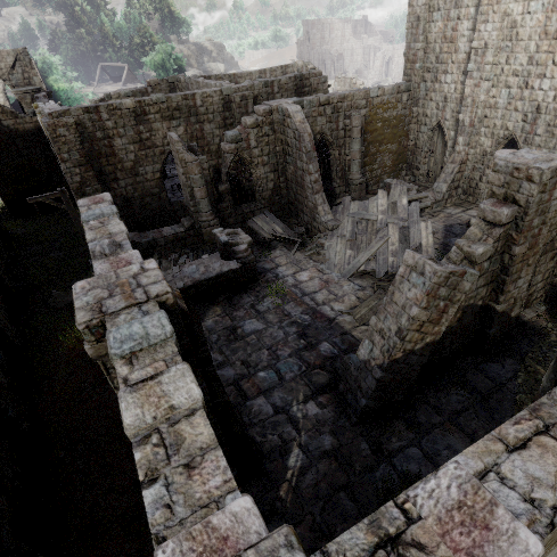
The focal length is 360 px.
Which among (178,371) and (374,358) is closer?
(178,371)

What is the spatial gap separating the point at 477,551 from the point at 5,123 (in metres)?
36.8

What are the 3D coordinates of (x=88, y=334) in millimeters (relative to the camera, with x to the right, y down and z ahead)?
(-2611, 799, 5201)

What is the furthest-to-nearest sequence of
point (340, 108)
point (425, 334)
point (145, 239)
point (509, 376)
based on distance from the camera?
1. point (340, 108)
2. point (145, 239)
3. point (509, 376)
4. point (425, 334)

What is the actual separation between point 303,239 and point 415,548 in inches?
705

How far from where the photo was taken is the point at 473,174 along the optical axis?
21499 millimetres

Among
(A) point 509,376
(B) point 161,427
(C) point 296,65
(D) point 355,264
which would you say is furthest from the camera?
(C) point 296,65

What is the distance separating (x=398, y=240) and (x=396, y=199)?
304cm

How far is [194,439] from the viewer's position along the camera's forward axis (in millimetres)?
3341

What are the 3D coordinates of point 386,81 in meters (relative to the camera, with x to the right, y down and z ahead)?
(23.74, -42.16, 81.47)

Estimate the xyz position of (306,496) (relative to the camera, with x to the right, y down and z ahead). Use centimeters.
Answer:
(70, 528, 835)

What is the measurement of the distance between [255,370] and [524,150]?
1013 centimetres

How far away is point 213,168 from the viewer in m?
23.8

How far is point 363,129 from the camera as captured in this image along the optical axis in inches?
895

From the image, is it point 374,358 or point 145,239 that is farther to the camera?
point 145,239

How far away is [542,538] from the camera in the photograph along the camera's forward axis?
7.56 ft

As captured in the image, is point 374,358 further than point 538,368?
No

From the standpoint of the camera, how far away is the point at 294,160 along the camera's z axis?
1997cm

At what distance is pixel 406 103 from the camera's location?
23611 mm

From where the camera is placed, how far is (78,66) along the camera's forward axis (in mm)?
82949

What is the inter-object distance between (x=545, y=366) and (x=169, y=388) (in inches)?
473

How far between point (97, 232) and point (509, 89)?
66.9 feet

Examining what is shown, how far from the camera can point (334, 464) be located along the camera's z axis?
29.3 feet
